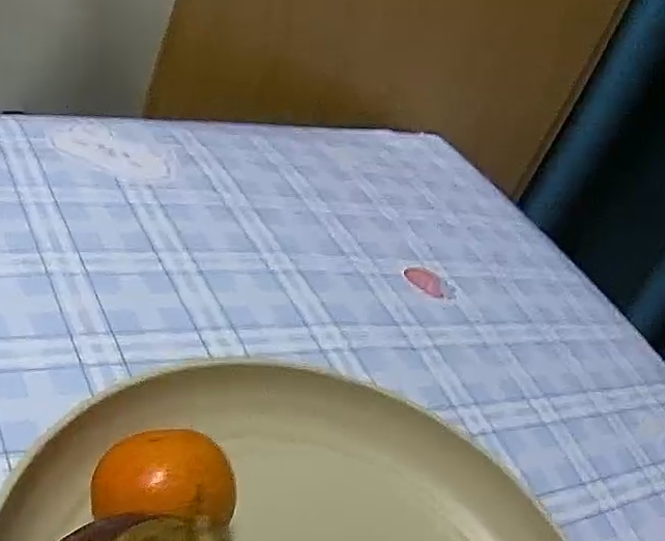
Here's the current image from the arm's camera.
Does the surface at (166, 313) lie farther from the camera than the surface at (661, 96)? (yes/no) No.
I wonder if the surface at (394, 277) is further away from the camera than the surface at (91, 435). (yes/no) Yes.
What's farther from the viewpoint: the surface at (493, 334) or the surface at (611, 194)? The surface at (611, 194).
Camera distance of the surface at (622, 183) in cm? 62.8 cm.
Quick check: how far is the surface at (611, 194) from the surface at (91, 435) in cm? 54.6 cm.
